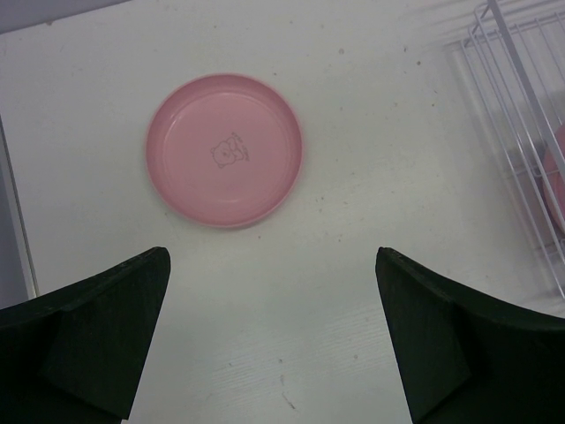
how much further does the gripper need to advance to be level with the pink plate at (x=224, y=152) Measured along the approach axis, the fingertips are short of the pink plate at (x=224, y=152) by 10.3 in.
The dish rack at (x=513, y=49): still ahead of the fingertips after they advance 17 in in the direction they face? Reply YES or NO. NO
Looking at this frame, should the TCP go left to align with the dish rack at (x=513, y=49)? Reply YES or NO. NO
What's the sideways correction so the jaws line up with the pink plate at (x=224, y=152)? Lining my fingers up with the pink plate at (x=224, y=152) takes a sideways move of 2.8 in to the left.
